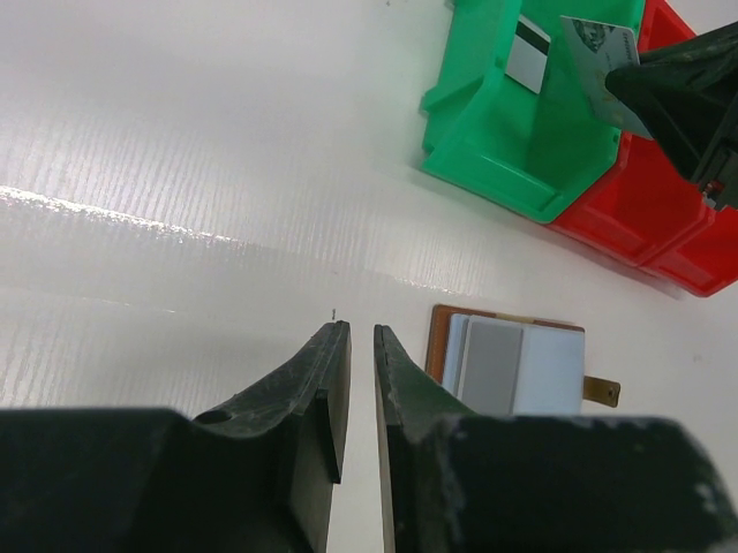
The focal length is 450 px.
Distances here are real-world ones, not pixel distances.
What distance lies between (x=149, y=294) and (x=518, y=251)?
279 mm

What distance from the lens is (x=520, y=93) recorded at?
37.3 cm

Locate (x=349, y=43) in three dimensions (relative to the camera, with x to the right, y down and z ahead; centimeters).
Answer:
(-1.6, -16.2, 30.5)

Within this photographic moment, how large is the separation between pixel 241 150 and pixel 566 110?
0.814ft

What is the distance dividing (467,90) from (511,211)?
0.420 feet

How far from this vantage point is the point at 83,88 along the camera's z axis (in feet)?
0.77

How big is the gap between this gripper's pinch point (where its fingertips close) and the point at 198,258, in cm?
15.1

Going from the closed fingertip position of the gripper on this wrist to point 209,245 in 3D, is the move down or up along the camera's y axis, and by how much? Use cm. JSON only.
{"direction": "up", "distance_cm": 3.7}

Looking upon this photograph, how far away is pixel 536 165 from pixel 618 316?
18.5cm

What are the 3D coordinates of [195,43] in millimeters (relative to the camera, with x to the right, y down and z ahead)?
(-104, -138, 260)

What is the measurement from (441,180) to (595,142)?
11.1 cm

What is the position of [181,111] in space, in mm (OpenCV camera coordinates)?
(-110, -97, 257)

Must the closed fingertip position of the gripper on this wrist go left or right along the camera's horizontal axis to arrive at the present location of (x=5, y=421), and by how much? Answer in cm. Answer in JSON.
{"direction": "left", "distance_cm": 2.3}

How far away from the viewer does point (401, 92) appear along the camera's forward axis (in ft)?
1.06

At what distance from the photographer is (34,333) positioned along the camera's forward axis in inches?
8.86

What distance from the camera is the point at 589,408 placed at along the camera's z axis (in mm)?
420

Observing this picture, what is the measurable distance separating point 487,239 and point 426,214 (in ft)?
0.20

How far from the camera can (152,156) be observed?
0.25 metres

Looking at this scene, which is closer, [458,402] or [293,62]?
[458,402]

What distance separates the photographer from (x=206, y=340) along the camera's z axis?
0.865ft

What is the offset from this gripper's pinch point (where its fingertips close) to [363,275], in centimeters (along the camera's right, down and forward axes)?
(-0.2, -2.0, 16.1)

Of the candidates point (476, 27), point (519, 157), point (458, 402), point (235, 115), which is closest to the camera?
point (458, 402)

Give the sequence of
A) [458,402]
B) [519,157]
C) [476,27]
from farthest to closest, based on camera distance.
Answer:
[519,157]
[476,27]
[458,402]

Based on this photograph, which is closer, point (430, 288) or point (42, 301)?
point (42, 301)

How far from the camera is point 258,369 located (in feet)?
0.91

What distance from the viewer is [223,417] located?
71 millimetres

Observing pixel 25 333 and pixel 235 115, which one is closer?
pixel 25 333
